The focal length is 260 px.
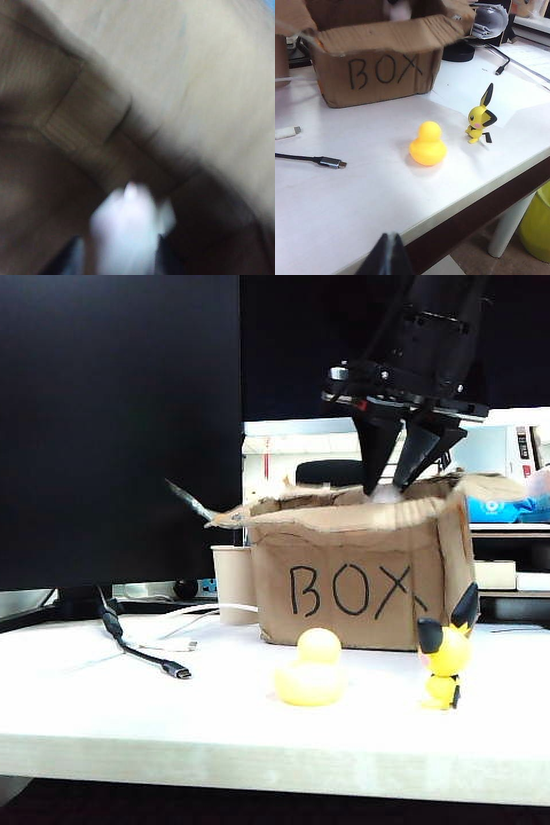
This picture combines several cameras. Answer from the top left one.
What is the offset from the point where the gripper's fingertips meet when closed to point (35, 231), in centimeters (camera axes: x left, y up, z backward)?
(4.8, -1.3, -4.4)

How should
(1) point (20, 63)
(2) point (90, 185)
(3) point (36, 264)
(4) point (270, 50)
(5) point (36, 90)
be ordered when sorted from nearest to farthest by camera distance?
(4) point (270, 50) < (3) point (36, 264) < (1) point (20, 63) < (5) point (36, 90) < (2) point (90, 185)

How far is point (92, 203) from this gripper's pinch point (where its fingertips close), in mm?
115

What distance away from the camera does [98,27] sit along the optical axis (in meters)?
0.10

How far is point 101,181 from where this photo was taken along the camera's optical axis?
0.785 feet

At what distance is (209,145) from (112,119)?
6.02 inches

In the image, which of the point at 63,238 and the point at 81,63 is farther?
the point at 81,63

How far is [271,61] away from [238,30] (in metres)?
0.02

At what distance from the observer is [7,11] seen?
135 mm

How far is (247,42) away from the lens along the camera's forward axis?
8.9cm

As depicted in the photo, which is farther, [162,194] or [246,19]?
[162,194]

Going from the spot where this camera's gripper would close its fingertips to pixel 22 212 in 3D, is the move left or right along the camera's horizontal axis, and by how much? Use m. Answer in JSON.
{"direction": "left", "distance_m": 0.057}

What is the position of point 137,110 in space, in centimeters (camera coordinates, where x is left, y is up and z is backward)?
(0.0, 2.4, -22.9)

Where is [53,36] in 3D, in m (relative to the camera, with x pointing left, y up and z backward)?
(0.056, 0.067, -0.175)

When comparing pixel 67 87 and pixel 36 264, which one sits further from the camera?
pixel 67 87

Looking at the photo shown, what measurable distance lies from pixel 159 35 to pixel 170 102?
24 millimetres

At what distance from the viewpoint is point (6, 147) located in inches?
7.20

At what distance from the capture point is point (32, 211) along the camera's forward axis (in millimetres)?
150

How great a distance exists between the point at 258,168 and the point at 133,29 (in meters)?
0.07

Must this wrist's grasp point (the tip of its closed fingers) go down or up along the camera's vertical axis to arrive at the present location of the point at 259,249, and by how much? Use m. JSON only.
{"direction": "down", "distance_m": 0.035}

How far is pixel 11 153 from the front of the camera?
181 mm

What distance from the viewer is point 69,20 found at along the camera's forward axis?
102 mm

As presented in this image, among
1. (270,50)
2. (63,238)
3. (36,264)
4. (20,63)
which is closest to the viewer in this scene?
(270,50)

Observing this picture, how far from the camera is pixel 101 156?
24.1 cm

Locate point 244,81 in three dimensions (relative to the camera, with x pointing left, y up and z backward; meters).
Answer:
(-0.037, 0.019, -0.089)

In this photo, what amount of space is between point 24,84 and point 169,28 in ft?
0.44

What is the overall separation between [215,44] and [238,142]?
3.5 cm
